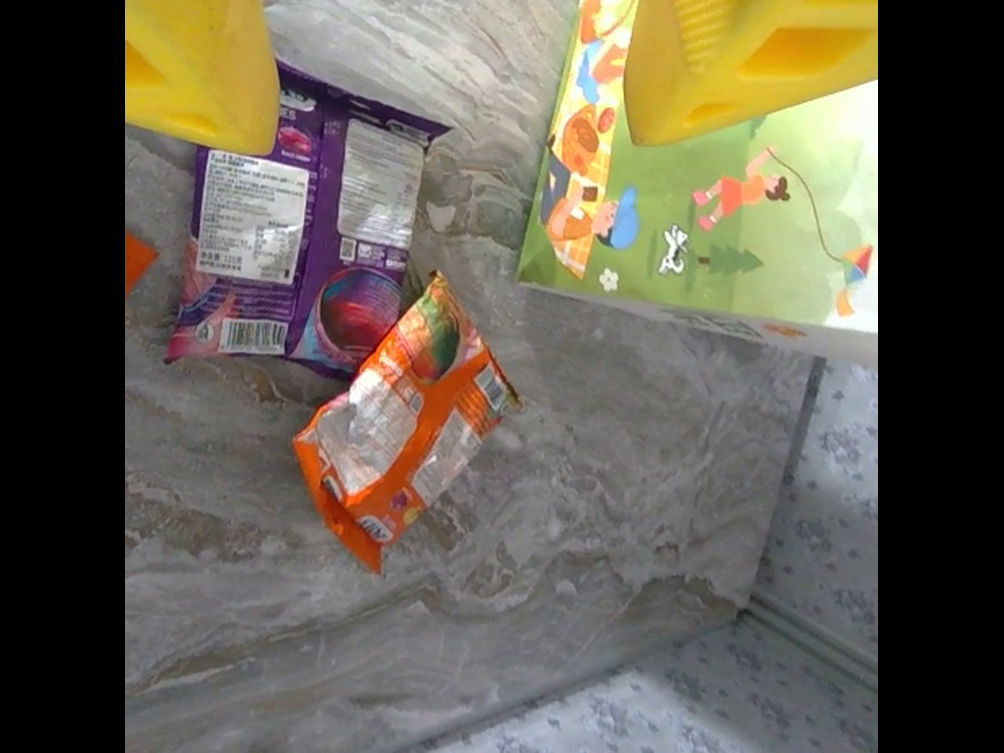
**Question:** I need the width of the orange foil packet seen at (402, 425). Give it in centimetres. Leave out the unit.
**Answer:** 15.0

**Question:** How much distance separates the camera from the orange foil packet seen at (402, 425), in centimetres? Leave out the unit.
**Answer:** 37.9

